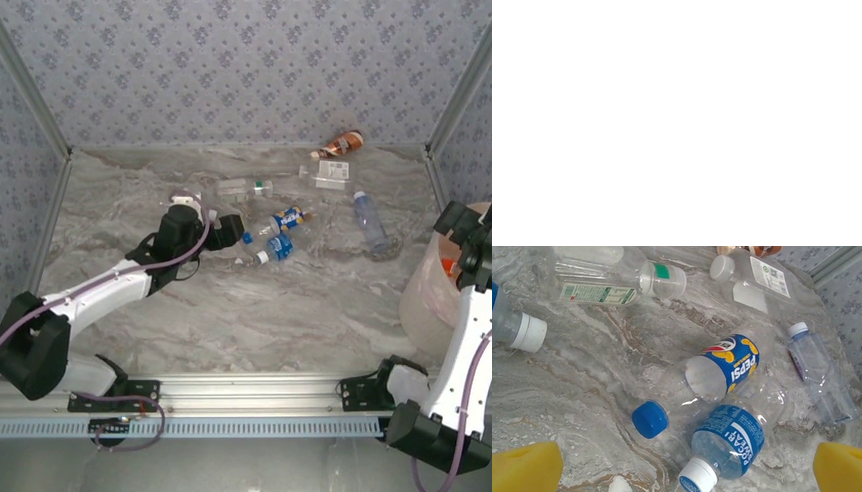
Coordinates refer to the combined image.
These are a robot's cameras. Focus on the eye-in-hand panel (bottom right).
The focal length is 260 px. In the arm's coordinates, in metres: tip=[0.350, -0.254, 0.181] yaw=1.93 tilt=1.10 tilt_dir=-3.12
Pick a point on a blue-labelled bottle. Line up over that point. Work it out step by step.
Blue-labelled bottle: at (730, 442)
Spot straight below the gripper: (579, 490)
Gap right in the image ≈ 0.110 m
Gap up in the image ≈ 0.041 m
Image right, in the arm's axes = (cos(yaw), sin(yaw)) = (cos(1.93), sin(1.93)) = (-0.352, 0.936)
Image up, in the arm's axes = (-sin(yaw), cos(yaw)) = (-0.936, -0.352)
Move = gap right × image right + gap up × image up = 0.110 × (-0.352, 0.936) + 0.041 × (-0.936, -0.352) = (-0.077, 0.089) m
New position = tip + move = (0.350, -0.254) + (-0.077, 0.089) = (0.273, -0.165) m
Distance to move = √((-0.077)² + 0.089²) = 0.118 m
Lined up before the move (within 0.02 m)? 0.118 ≥ 0.02, so no
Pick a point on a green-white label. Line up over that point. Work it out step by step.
Green-white label: at (599, 294)
Spot straight below the gripper: (579, 490)
Gap right in the image ≈ -0.026 m, ignoring height (the point only appears right of the landing spot because of the viewpoint)
Gap up in the image ≈ 0.176 m
Image right, in the arm's axes = (cos(yaw), sin(yaw)) = (cos(1.93), sin(1.93)) = (-0.352, 0.936)
Image up, in the arm's axes = (-sin(yaw), cos(yaw)) = (-0.936, -0.352)
Move = gap right × image right + gap up × image up = -0.026 × (-0.352, 0.936) + 0.176 × (-0.936, -0.352) = (-0.156, -0.086) m
New position = tip + move = (0.350, -0.254) + (-0.156, -0.086) = (0.194, -0.340) m
Distance to move = √((-0.156)² + (-0.086)²) = 0.178 m
Lined up before the move (within 0.02 m)? 0.178 ≥ 0.02, so no
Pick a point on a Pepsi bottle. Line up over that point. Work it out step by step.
Pepsi bottle: at (723, 367)
Spot straight below the gripper: (579, 490)
Gap right in the image ≈ 0.107 m
Gap up in the image ≈ 0.118 m
Image right, in the arm's axes = (cos(yaw), sin(yaw)) = (cos(1.93), sin(1.93)) = (-0.352, 0.936)
Image up, in the arm's axes = (-sin(yaw), cos(yaw)) = (-0.936, -0.352)
Move = gap right × image right + gap up × image up = 0.107 × (-0.352, 0.936) + 0.118 × (-0.936, -0.352) = (-0.148, 0.059) m
New position = tip + move = (0.350, -0.254) + (-0.148, 0.059) = (0.202, -0.195) m
Distance to move = √((-0.148)² + 0.059²) = 0.159 m
Lined up before the move (within 0.02 m)? 0.159 ≥ 0.02, so no
